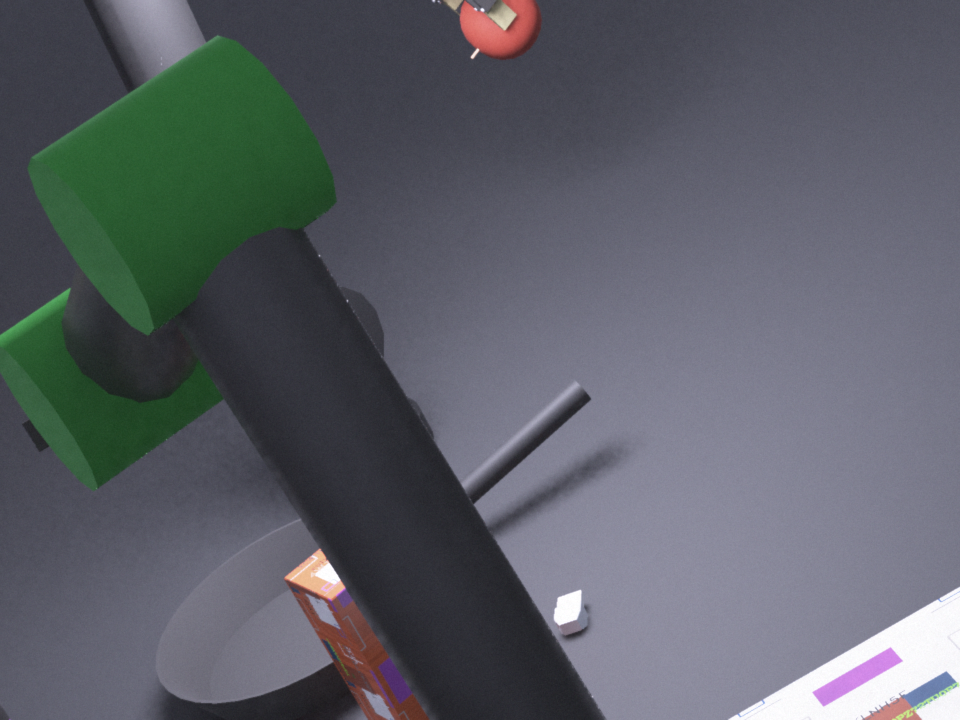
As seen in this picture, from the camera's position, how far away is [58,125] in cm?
347.9

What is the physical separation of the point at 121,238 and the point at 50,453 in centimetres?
147.6

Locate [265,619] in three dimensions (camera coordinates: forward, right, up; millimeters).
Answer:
(2097, -175, -212)

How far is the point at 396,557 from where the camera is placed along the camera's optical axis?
1.212 metres

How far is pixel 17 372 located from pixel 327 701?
665 millimetres

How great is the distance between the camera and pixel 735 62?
2639 mm

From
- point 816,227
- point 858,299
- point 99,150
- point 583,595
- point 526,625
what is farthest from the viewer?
point 816,227

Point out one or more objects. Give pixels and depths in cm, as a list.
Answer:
- plug (571,613): 188.2 cm

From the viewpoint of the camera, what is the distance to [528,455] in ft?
7.024

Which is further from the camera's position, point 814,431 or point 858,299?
point 858,299

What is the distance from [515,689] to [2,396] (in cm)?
161.6

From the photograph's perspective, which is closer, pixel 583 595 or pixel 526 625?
pixel 526 625

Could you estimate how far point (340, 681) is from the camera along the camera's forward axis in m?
1.936

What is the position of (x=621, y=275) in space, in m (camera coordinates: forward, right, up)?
(2.345, 0.129, 0.077)

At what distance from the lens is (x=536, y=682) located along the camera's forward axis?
4.073 feet

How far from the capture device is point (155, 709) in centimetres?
206.3

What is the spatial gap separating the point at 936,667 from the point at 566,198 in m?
0.969

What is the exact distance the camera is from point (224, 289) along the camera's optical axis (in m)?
1.170
